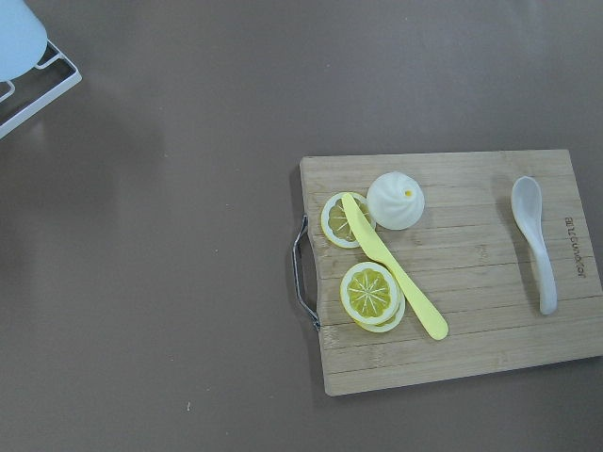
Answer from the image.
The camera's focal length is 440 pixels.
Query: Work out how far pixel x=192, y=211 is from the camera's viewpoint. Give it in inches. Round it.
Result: About 17 inches.
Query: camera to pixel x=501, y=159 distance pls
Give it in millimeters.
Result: About 513 millimeters.
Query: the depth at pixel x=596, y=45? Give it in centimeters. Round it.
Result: About 60 centimeters.
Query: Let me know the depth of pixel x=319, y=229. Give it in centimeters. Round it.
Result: About 45 centimeters.
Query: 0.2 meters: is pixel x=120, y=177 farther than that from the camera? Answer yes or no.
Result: Yes.
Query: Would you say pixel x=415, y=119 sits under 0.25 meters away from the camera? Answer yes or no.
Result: No.
